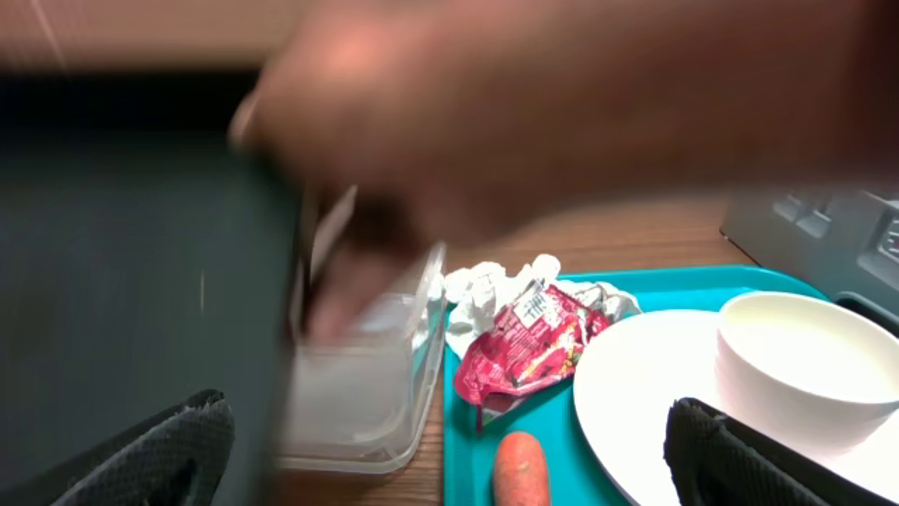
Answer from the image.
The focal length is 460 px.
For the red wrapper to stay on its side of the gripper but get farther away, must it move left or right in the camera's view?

right

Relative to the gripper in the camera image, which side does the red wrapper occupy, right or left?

right

